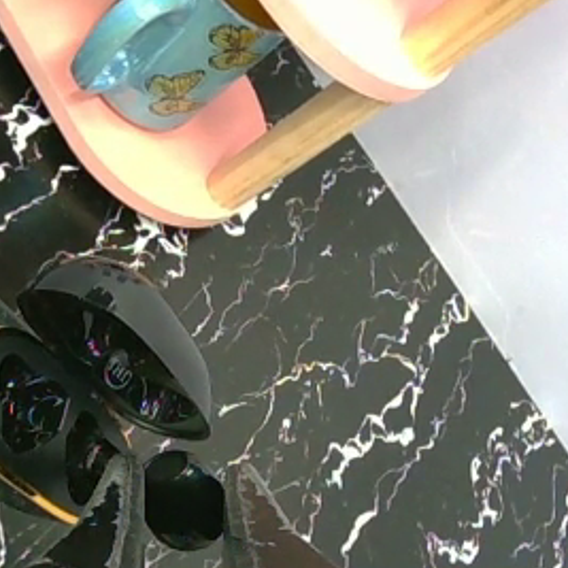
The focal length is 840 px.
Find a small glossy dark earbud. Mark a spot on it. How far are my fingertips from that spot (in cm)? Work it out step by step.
Where the fingertips would meet: at (185, 479), depth ≈ 14.9 cm
Small glossy dark earbud: at (184, 498), depth ≈ 14.1 cm
Forward = object depth - fingertip depth = 14.1 - 14.9 = -0.8 cm
Right of the fingertips ≈ 0.0 cm
Down from the fingertips ≈ 0.2 cm
Straight-line distance = √(forward² + right² + down²) = √((-0.8)² + 0.0² + 0.2²) = 0.8 cm
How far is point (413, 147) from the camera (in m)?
0.73
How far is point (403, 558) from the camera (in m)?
0.62
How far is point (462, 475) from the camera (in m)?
0.69
